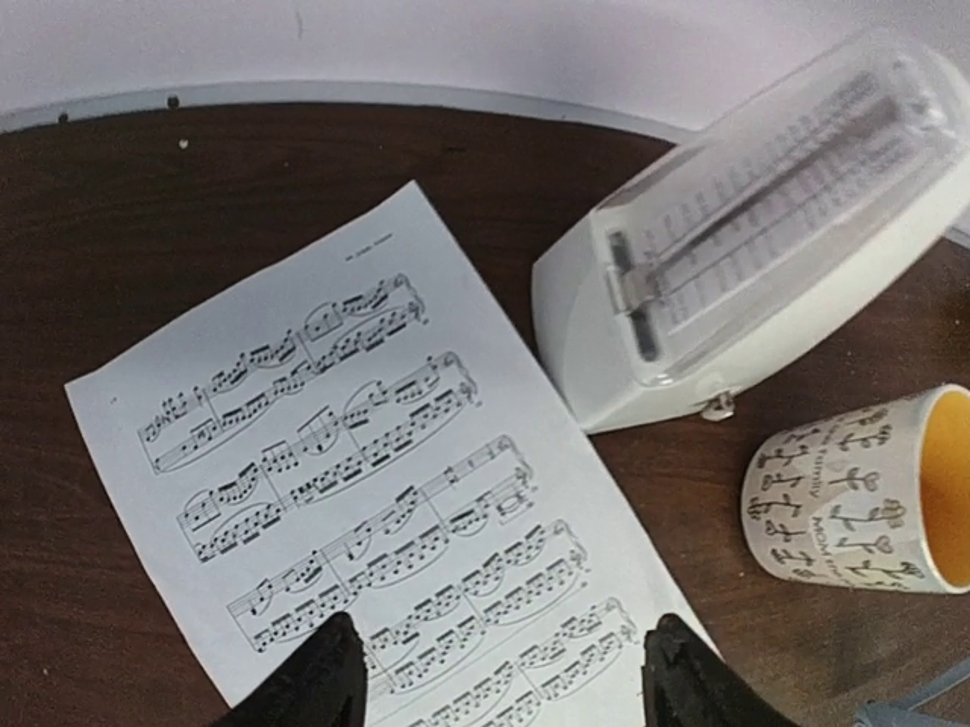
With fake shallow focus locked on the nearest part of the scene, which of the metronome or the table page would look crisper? The metronome
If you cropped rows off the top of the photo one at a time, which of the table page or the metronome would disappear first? The metronome
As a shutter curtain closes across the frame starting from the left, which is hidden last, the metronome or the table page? The metronome
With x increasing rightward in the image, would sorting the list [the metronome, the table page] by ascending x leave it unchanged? No
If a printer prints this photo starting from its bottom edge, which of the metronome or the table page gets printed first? The table page
